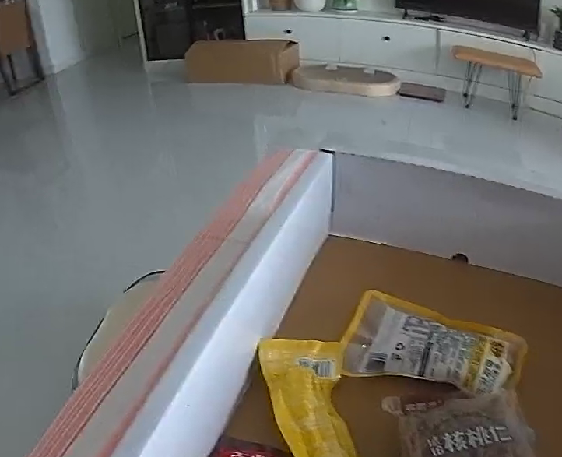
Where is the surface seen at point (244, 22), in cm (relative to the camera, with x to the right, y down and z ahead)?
(-21.8, -136.2, 293.9)

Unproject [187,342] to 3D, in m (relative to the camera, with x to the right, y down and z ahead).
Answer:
(-0.059, 0.070, 0.290)

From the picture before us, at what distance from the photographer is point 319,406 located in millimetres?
310

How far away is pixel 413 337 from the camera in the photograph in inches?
14.49

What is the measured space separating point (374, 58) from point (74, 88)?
2.070 meters

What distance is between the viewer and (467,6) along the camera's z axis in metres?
2.487

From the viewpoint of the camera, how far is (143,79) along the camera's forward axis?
10.355ft

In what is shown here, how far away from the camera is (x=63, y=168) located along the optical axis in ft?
6.864

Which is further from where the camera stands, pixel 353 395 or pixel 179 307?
pixel 179 307

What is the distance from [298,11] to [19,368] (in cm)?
256.7

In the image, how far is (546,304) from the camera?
434mm

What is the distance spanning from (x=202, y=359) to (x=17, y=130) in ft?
9.630

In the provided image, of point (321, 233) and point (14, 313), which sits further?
point (14, 313)

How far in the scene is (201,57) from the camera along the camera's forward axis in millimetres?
2833

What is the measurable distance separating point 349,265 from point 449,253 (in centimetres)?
11.2

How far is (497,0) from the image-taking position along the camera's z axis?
239.3 cm

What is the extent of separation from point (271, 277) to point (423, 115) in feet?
7.173

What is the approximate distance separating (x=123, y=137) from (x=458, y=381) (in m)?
2.245

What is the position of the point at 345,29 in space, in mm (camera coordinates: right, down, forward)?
(388, -1223, 2717)

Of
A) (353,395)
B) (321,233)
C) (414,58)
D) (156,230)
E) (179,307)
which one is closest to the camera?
(353,395)

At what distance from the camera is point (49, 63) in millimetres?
3564

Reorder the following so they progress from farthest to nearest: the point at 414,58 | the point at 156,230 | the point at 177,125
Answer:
the point at 414,58, the point at 177,125, the point at 156,230

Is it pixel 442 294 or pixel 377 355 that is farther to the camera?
pixel 442 294
